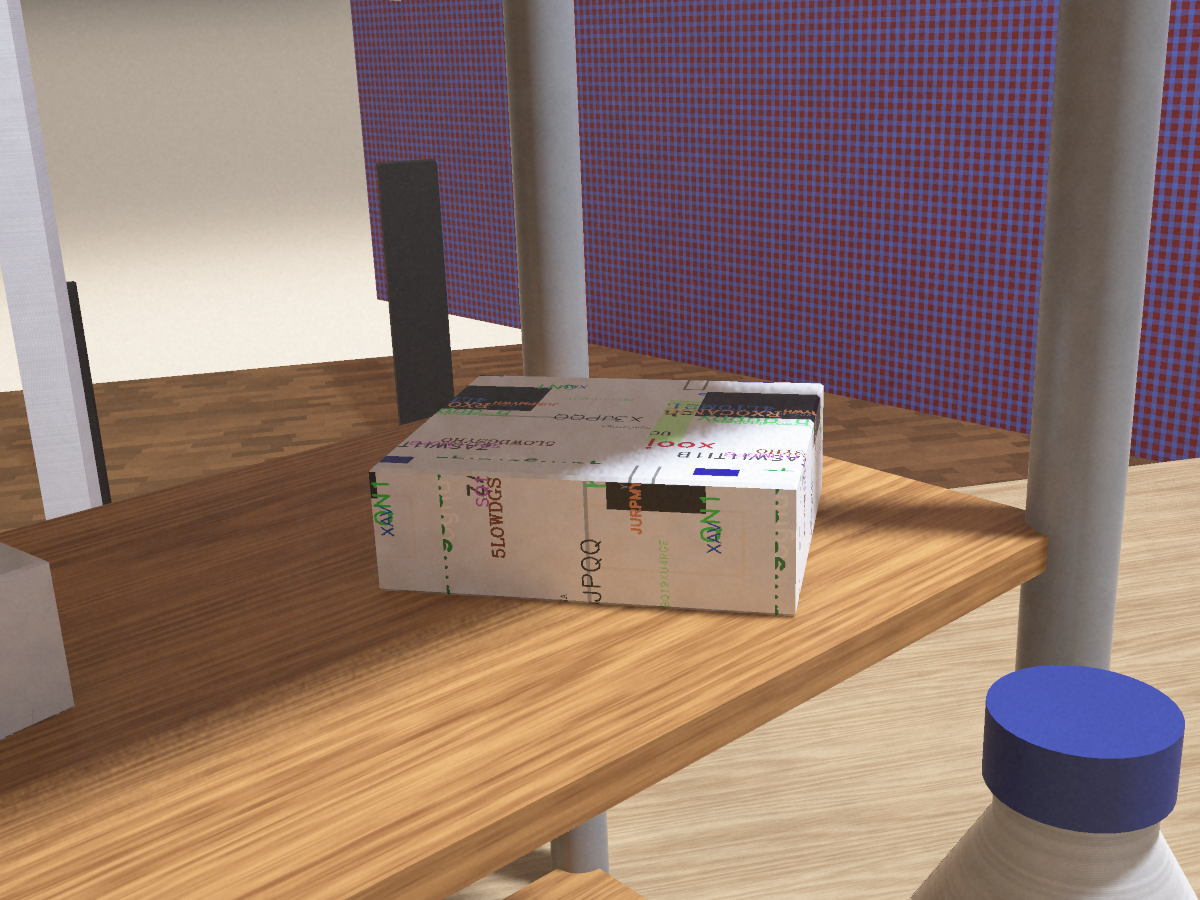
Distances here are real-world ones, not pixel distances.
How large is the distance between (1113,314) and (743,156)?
400.7 centimetres

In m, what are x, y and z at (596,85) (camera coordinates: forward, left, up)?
(4.551, 0.012, 1.234)

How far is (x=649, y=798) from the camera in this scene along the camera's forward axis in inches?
21.56

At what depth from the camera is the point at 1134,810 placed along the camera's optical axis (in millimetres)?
204

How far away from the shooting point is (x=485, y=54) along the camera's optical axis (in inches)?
193.35

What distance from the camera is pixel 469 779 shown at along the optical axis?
216 mm

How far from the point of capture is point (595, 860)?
1.603 feet

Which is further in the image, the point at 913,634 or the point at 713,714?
the point at 913,634

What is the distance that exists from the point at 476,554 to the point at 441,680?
0.123ft

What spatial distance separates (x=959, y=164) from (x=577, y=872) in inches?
135.58

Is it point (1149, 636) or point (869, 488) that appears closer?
point (869, 488)

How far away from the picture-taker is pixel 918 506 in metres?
0.323

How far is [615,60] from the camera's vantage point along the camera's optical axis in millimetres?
4461

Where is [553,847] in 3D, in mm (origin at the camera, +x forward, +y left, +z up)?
(491, 17, -145)

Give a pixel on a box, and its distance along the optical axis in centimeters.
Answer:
(607,493), 26.8 centimeters

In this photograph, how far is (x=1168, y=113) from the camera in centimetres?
322.5

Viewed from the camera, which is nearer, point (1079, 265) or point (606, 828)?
point (1079, 265)

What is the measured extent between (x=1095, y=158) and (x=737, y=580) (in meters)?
0.113
